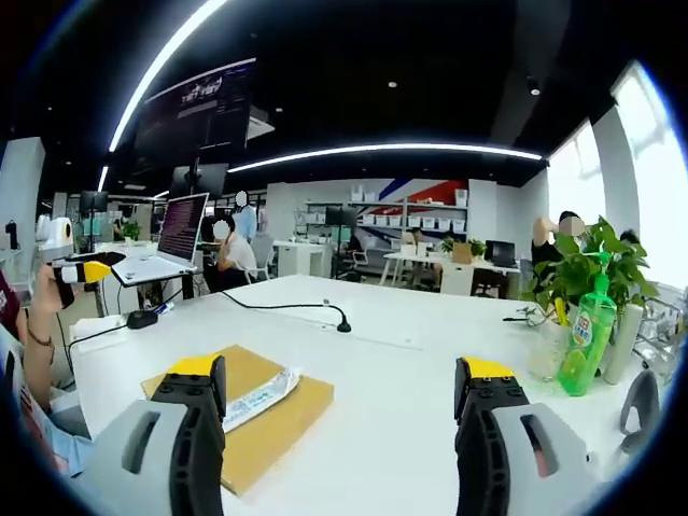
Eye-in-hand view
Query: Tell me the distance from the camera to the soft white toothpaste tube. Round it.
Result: 23 centimetres.
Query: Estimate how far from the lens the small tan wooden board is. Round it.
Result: 20 centimetres.
